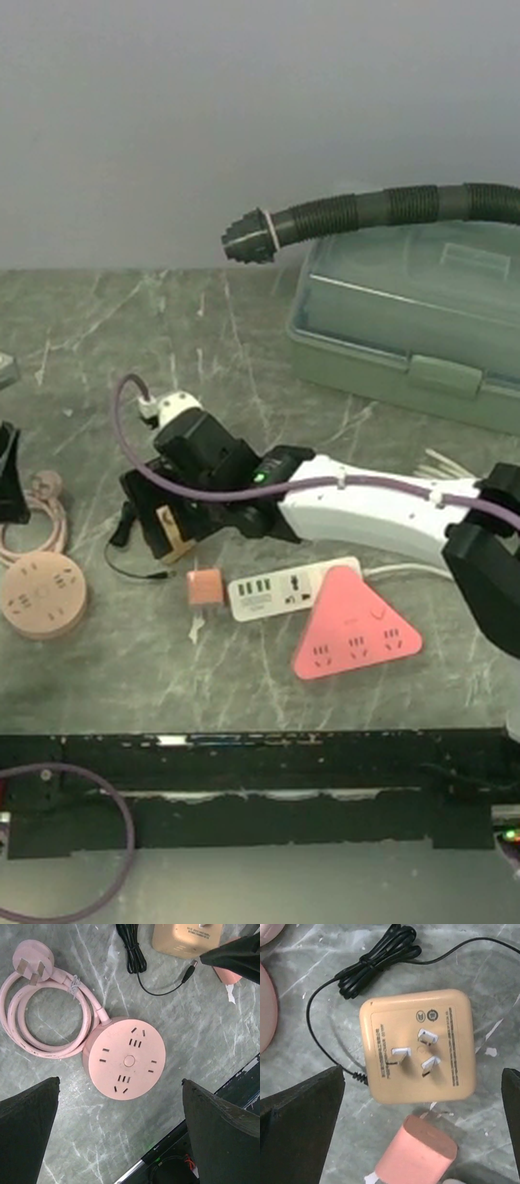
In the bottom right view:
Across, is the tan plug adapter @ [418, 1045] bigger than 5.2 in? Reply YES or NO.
NO
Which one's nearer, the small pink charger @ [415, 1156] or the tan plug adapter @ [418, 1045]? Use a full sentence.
Between the small pink charger @ [415, 1156] and the tan plug adapter @ [418, 1045], the lens is nearest to the tan plug adapter.
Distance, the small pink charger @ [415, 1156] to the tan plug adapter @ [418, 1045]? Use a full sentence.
The small pink charger @ [415, 1156] and the tan plug adapter @ [418, 1045] sit about 8.8 cm from each other.
